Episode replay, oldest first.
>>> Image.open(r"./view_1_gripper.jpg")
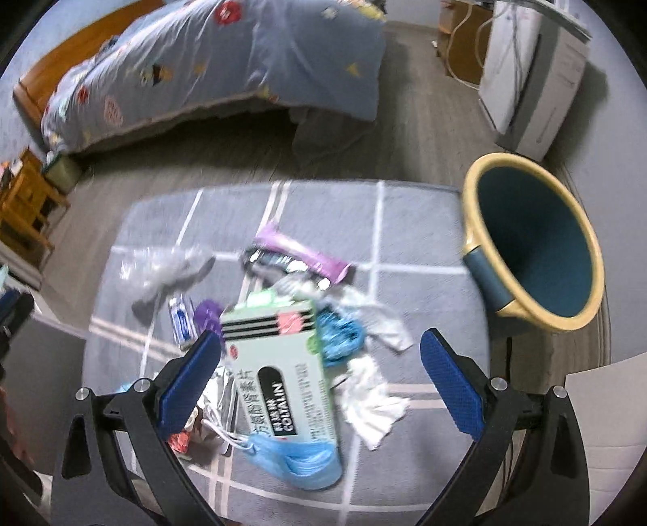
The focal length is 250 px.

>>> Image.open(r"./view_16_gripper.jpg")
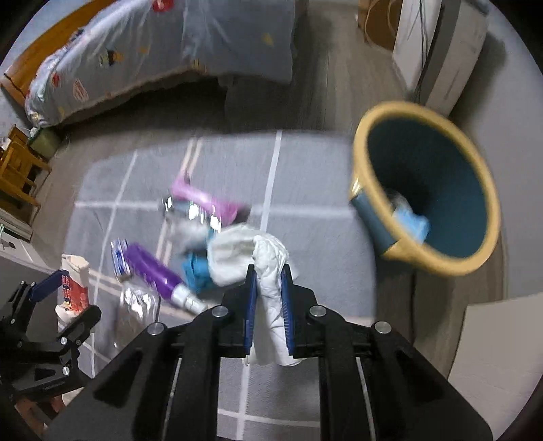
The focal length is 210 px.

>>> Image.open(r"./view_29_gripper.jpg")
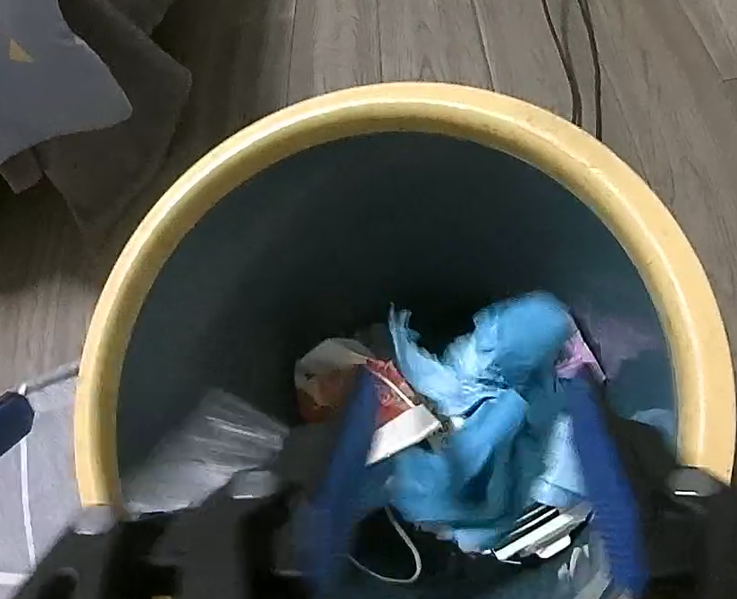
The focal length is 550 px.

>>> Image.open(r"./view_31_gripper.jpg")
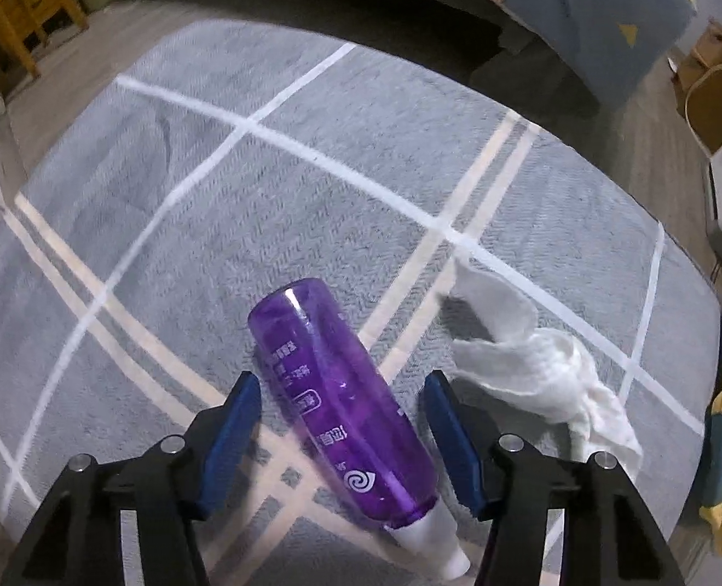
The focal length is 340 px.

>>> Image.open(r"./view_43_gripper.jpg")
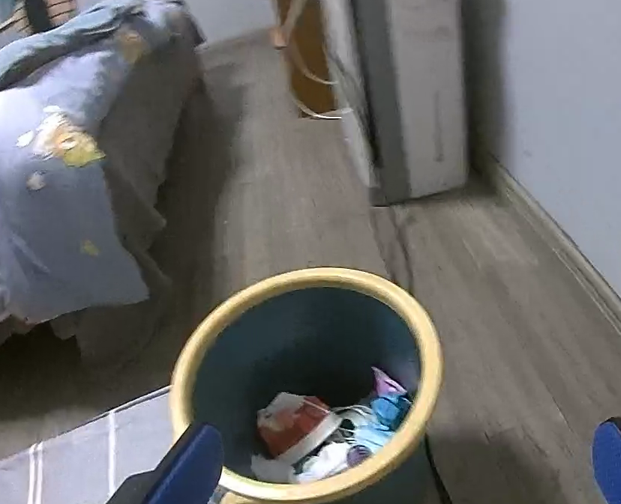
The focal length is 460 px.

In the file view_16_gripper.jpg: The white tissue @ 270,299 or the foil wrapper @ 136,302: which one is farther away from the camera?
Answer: The foil wrapper is further.
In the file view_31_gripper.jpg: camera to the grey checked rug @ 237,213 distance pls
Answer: I'd estimate 14.5 cm.
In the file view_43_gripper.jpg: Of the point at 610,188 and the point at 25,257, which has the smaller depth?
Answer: The point at 610,188 is in front.
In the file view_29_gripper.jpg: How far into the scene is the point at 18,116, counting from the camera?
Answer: Looks like 44.3 cm.
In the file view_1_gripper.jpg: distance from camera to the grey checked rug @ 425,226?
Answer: It's 25.8 cm away.
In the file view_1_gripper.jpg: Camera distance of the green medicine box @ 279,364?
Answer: It's 17.0 cm away.
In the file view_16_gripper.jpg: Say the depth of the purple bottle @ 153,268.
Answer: 20.1 cm, roughly.
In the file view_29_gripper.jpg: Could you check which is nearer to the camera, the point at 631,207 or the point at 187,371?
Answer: The point at 631,207 is in front.
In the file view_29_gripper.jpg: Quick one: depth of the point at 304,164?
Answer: Roughly 24.2 cm from the viewpoint.
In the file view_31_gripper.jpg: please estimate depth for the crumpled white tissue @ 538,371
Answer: Approximately 10.1 cm.
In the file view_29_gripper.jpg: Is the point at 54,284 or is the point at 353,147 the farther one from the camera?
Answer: The point at 54,284 is farther.
